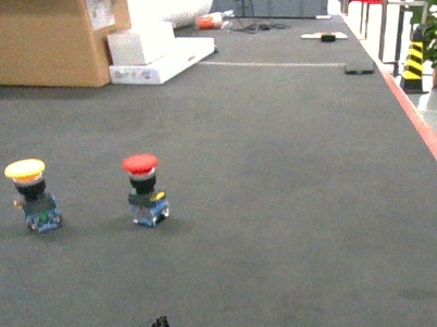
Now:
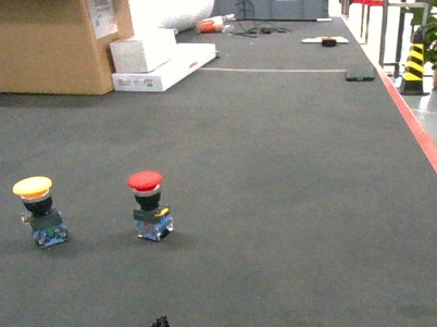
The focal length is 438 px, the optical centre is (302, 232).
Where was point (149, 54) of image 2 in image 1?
[146, 47]
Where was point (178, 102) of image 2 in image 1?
[176, 94]
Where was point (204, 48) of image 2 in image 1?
[203, 42]
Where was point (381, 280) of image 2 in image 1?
[381, 264]
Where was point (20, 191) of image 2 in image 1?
[12, 174]
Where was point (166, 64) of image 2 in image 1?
[164, 57]
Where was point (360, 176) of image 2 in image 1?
[359, 164]
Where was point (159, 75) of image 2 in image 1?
[156, 68]
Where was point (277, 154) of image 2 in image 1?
[276, 144]
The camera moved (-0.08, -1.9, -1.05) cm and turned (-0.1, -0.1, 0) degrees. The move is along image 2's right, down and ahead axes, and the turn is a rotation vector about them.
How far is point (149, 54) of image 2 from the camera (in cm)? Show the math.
Same point in image 1: (146, 47)
Lens distortion: small
With the camera's turn undone = (146, 47) rotated by (0.1, 0.1, 0) degrees = (147, 46)
Disparity in y = 46 - 54 = -8 px, too small to triangulate
Depth ≈ 115.3 cm
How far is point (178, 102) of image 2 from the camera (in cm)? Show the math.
Same point in image 1: (176, 94)
Lens distortion: small
With the camera's turn undone = (176, 94) rotated by (0.1, 0.1, 0) degrees = (177, 93)
Disparity in y = 93 - 102 = -9 px, too small to triangulate
Depth ≈ 108.9 cm
